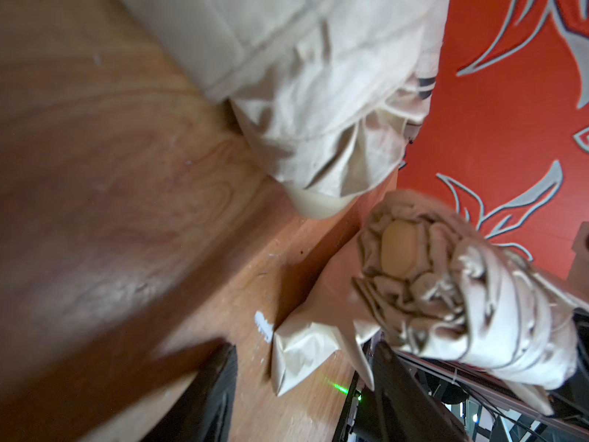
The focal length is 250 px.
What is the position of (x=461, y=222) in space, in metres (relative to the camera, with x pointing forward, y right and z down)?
(0.107, 0.074, 0.001)

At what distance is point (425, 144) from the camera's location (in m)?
0.46

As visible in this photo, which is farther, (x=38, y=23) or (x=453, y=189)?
(x=453, y=189)

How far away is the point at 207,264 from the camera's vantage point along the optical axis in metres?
0.08

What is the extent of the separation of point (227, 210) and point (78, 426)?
0.06m

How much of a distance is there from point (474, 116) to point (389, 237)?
1.415 feet

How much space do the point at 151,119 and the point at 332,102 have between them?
41 millimetres

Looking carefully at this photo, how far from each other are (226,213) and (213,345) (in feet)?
0.15

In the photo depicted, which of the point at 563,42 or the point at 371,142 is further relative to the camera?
the point at 563,42

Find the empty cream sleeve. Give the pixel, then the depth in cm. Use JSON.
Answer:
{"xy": [309, 341], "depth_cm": 14.2}

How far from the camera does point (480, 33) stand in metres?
0.36

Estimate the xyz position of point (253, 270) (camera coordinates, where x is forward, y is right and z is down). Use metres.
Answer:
(0.103, -0.017, 0.019)

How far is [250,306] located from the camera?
106 mm

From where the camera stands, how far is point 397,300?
0.333 ft

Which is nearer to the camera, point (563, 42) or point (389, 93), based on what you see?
point (389, 93)

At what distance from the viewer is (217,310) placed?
0.290 feet

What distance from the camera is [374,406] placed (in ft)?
1.29

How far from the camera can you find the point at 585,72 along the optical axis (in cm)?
32.1
